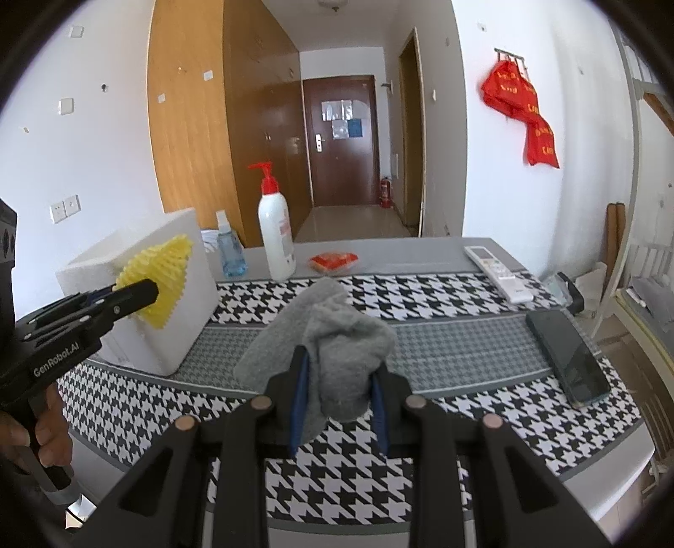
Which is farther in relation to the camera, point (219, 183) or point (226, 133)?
point (219, 183)

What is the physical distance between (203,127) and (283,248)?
1299mm

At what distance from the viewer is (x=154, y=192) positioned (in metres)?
1.269

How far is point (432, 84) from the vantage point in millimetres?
1267

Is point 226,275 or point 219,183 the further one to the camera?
point 219,183

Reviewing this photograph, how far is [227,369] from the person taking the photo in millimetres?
270

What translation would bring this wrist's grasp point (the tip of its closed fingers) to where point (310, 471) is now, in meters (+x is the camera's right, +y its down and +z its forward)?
(-0.023, 0.112, 0.039)

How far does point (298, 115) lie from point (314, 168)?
89.1 cm

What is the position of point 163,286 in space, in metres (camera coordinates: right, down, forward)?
(-0.124, -0.001, 0.154)

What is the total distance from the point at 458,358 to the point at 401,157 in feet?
9.470

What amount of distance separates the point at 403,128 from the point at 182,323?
109.80 inches

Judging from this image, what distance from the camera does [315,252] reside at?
528 mm

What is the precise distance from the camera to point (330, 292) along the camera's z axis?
0.143 m

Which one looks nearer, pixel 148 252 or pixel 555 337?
pixel 148 252

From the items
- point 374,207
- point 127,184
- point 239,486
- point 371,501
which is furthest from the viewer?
point 374,207

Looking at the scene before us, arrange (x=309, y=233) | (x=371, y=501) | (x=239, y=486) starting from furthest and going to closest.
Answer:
(x=309, y=233)
(x=371, y=501)
(x=239, y=486)

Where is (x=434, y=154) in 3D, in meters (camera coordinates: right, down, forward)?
(0.687, -0.936, 1.572)

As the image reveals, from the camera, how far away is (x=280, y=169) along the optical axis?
2182mm

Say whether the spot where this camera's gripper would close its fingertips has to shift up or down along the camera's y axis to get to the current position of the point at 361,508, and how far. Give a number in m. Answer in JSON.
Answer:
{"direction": "down", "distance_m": 0.127}

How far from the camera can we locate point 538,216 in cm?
116.7

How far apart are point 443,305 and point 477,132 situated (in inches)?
46.00

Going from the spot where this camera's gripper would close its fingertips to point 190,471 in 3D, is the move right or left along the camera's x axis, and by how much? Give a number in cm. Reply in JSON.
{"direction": "left", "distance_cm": 3.9}

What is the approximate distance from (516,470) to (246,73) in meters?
2.022

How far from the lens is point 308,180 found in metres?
3.561

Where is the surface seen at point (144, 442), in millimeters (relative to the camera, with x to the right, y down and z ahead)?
(-200, 161, 174)

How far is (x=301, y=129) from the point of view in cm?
297.1

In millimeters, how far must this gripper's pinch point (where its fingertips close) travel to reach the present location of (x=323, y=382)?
27
